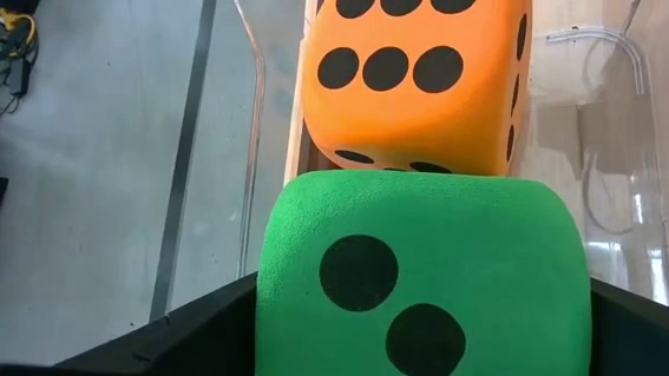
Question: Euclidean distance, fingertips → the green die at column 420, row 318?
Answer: 0.026 m

